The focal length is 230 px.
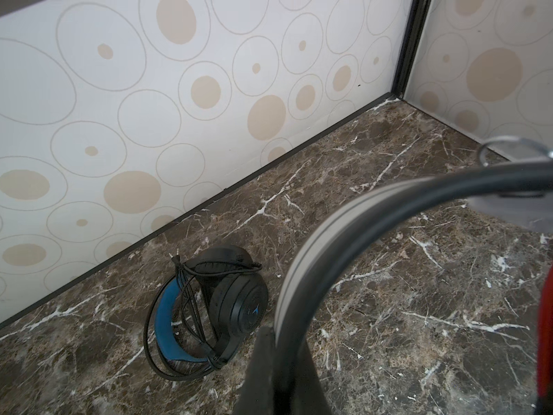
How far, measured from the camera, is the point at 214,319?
347 millimetres

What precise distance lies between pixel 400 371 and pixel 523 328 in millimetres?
193

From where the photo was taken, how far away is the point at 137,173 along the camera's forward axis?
477 millimetres

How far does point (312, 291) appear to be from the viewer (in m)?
0.066

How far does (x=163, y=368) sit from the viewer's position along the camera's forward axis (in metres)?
0.398

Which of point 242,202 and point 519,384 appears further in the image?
point 242,202

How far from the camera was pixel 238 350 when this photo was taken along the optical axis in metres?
0.391

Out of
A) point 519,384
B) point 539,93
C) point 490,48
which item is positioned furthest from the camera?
point 490,48

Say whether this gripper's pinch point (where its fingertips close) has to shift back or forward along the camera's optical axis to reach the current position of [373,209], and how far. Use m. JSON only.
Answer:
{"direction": "back", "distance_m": 0.031}

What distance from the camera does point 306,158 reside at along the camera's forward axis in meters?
0.597

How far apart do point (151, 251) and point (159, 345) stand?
212mm

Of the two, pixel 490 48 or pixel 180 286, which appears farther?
pixel 490 48

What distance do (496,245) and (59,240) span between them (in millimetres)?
836

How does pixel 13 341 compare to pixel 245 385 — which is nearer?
pixel 245 385

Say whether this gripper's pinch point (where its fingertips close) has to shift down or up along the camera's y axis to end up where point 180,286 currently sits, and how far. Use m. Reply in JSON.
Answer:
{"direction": "down", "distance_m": 0.080}

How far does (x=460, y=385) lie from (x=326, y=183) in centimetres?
38.7

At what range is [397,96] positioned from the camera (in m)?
0.660

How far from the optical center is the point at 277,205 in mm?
534

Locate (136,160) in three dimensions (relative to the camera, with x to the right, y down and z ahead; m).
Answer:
(-0.276, -0.086, 0.461)

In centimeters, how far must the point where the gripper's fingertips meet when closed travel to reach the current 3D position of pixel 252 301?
27.9

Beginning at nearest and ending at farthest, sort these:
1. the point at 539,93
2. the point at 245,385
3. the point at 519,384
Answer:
the point at 245,385 → the point at 519,384 → the point at 539,93

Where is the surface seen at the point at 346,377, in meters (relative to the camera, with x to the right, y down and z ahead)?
(0.106, 0.238, 0.347)

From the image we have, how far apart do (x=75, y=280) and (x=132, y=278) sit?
16.3 centimetres

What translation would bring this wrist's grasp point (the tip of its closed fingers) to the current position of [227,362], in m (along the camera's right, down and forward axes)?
(-0.076, 0.176, 0.270)

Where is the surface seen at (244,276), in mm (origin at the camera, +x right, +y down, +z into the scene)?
(-50, 101, 366)

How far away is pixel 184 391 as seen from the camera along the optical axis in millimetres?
375

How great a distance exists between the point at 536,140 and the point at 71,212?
972 millimetres
